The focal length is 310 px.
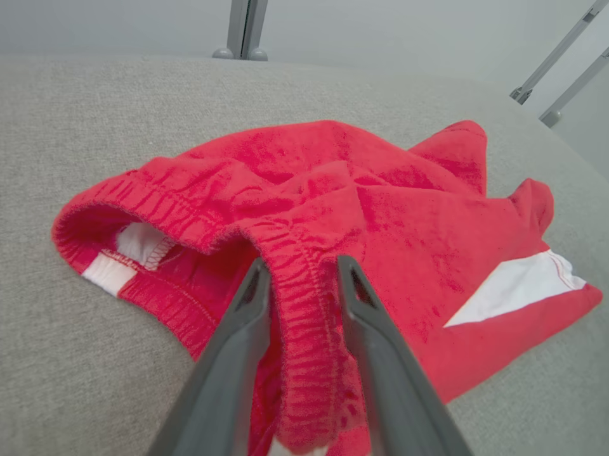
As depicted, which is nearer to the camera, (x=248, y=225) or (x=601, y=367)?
(x=248, y=225)

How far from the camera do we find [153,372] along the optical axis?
130 mm

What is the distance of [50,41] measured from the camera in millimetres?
450

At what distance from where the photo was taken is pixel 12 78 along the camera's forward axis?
0.217 m

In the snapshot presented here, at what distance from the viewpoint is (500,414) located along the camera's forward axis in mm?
173

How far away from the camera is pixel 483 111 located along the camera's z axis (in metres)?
0.463

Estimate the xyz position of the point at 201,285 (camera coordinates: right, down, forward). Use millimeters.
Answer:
(-50, 29, 152)

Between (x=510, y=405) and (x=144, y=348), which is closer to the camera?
(x=144, y=348)

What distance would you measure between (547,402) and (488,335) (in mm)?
67

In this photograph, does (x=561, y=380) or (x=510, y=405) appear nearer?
(x=510, y=405)

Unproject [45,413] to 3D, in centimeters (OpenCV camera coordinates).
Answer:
(-9.8, 7.0, 11.1)

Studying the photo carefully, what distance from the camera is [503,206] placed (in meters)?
0.218

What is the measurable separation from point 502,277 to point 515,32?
3.038 feet

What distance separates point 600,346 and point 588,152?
98.4 cm

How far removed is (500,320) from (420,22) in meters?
0.736

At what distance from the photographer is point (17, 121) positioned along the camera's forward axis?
0.191 m

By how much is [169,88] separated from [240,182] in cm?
16.5

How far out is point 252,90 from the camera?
0.293 metres

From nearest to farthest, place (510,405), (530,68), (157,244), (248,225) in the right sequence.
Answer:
(248,225) < (157,244) < (510,405) < (530,68)

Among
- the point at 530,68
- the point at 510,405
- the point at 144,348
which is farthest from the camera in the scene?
the point at 530,68

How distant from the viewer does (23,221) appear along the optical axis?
15.2 cm

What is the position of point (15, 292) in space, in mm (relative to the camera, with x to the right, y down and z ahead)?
(-126, 28, 132)

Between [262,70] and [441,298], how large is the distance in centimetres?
28.7
